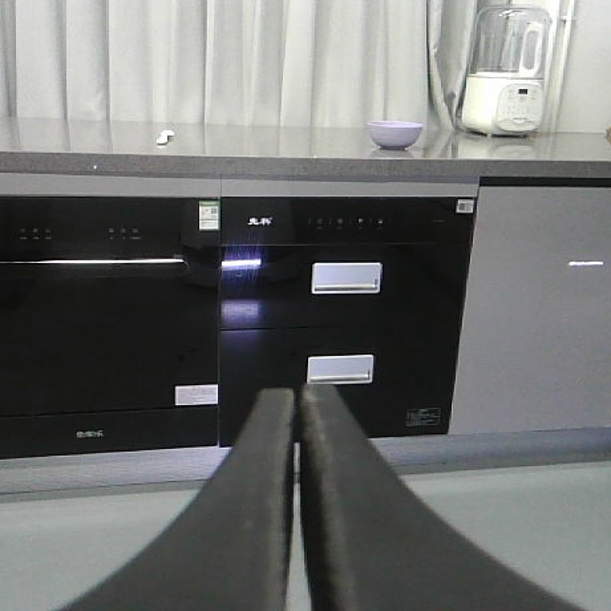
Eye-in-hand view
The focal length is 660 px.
The estimate for the length of the white kitchen appliance is 0.37 meters.
The white kitchen appliance has a width of 0.22 meters.
